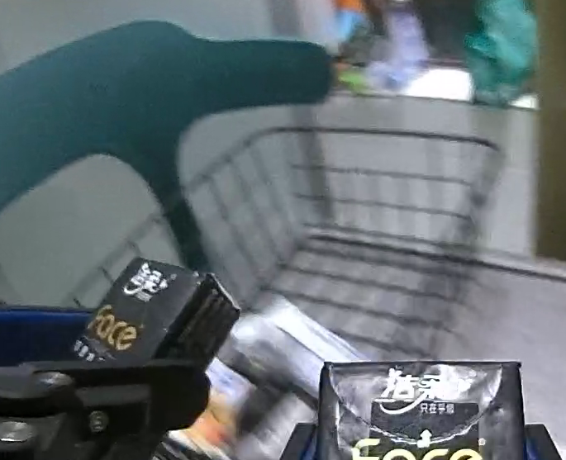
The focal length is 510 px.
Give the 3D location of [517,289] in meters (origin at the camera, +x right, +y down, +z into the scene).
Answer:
(0.171, 0.042, 0.343)

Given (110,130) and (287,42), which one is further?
(110,130)

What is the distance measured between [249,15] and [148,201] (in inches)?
15.79

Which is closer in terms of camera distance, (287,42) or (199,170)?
(287,42)

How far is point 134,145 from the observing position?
0.464 meters

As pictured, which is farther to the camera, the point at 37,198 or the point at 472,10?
the point at 472,10

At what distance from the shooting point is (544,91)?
395mm

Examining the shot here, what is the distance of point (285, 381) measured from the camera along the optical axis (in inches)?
10.89

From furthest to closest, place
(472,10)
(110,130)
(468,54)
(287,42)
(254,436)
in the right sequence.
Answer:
(472,10) → (468,54) → (110,130) → (287,42) → (254,436)

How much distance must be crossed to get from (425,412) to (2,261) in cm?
70.9

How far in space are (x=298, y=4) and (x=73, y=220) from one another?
1.883 ft

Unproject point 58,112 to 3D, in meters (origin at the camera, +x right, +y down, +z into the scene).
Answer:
(-0.216, -0.113, 0.438)

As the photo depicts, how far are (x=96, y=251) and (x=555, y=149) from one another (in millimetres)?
668

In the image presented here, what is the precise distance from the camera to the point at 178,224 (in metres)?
0.507

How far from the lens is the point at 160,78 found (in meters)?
0.442

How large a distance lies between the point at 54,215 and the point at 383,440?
72.2 centimetres

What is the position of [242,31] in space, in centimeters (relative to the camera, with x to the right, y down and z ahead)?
(-9.4, -37.9, 93.1)

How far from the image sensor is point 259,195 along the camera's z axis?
3.403ft

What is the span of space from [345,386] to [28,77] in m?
0.449

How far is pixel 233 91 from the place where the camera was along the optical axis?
432 mm

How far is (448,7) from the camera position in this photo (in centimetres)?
94.2

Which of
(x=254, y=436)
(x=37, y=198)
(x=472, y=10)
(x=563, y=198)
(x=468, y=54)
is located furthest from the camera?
(x=472, y=10)

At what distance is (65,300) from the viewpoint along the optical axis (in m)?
0.744
